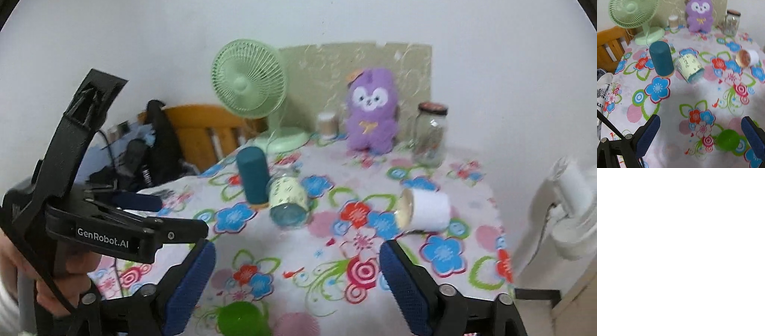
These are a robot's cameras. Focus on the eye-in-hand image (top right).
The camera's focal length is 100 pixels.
The straight-line distance between the purple plush toy seen at x=700, y=13 and the pale yellow patterned cup seen at x=690, y=67 is 33.6 centimetres.
The straight-line distance between the small tan container seen at x=673, y=21 and the green cup seen at x=728, y=139 is 56.8 centimetres.
The straight-line distance between the teal cup seen at x=661, y=58 and the flowered cloth seen at x=699, y=97 is 14.8 centimetres.
The straight-line distance between the spot at pixel x=615, y=61 and the spot at pixel x=664, y=75 is 65.4 centimetres.
The straight-line distance between the spot at pixel x=653, y=118 and the spot at pixel x=681, y=108 is 16.7 centimetres.
